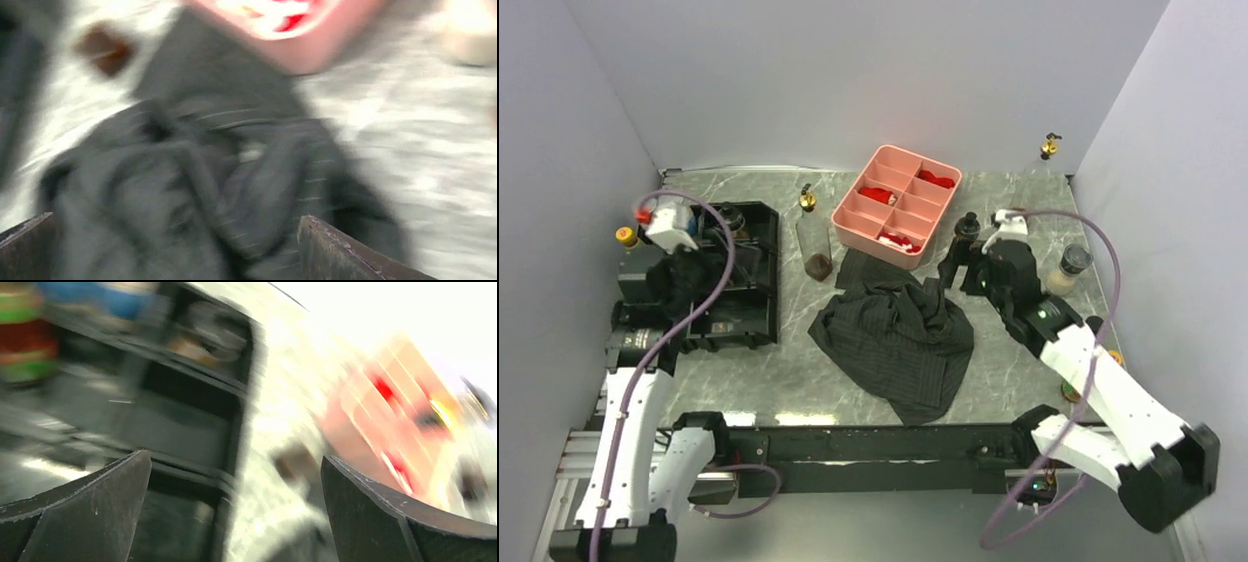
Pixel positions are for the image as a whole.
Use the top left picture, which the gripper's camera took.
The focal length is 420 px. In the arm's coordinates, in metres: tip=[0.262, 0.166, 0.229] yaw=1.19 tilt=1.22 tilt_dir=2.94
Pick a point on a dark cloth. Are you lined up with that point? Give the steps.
Dark cloth: pixel (203, 240)
Going straight down, the gripper lands at: (278, 262)
Offset right in the picture ≈ -0.043 m
Offset up in the picture ≈ 0.014 m
Picture right, in the arm's axes = (cos(yaw), sin(yaw)) = (cos(1.19), sin(1.19)) = (0.372, 0.928)
Picture up, in the arm's axes = (-sin(yaw), cos(yaw)) = (-0.928, 0.372)
Move = offset right * picture right + offset up * picture up = -0.043 * (0.372, 0.928) + 0.014 * (-0.928, 0.372) = (-0.029, -0.035) m
Target = tip + move = (0.262, 0.166) + (-0.029, -0.035) = (0.233, 0.131) m
Length of the move = sqrt((-0.029)^2 + (-0.035)^2) = 0.045 m
Lined up (within 0.02 m)? 0.045 >= 0.02, so no
